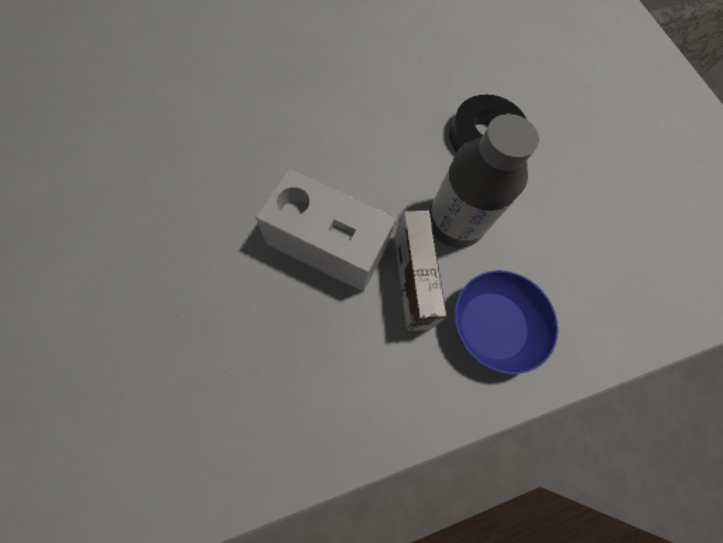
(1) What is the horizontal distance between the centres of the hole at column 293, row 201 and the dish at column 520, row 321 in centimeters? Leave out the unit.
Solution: 16.9
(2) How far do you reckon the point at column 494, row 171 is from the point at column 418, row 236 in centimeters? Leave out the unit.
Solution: 6.3
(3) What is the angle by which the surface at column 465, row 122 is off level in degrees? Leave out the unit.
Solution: 0
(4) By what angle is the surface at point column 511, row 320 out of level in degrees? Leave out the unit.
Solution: 0
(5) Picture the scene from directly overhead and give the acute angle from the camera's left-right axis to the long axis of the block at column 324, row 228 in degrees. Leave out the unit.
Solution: 26
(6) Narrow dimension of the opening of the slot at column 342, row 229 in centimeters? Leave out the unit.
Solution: 0.9
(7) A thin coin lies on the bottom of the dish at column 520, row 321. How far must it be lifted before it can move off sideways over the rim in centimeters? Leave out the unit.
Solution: 2.1
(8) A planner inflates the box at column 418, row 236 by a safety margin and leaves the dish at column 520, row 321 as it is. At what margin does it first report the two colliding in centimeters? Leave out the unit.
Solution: 1.2
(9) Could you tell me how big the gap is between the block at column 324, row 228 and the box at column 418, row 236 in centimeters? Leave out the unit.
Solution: 0.6
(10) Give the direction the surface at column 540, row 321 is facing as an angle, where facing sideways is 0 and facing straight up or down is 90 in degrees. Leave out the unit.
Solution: 29
